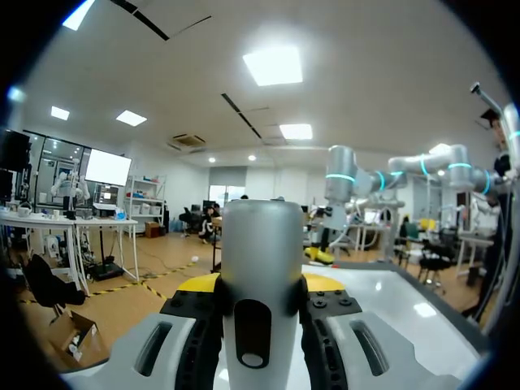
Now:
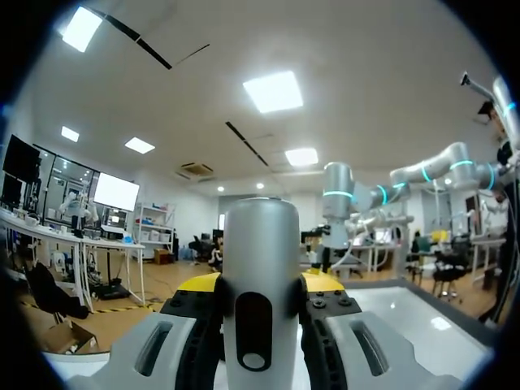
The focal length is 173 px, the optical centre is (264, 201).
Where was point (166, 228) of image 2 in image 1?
[157, 201]
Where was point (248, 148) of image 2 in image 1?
[242, 120]
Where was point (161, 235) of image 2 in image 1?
[151, 207]
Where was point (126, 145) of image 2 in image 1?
[117, 118]
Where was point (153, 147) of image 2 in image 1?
[144, 119]
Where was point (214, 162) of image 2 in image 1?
[207, 133]
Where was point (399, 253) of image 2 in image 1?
[387, 236]
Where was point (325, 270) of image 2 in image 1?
[323, 250]
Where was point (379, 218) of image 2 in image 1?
[372, 200]
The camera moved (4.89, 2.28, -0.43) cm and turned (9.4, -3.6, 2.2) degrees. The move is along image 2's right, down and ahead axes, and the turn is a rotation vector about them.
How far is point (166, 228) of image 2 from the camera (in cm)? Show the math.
Match in image 1: (157, 201)
Lens distortion: too large to triangulate
Depth by eye ~ 426.7 cm
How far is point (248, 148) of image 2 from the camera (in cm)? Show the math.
Match in image 1: (242, 120)
Lens distortion: too large to triangulate
Depth by eye ~ 323.7 cm
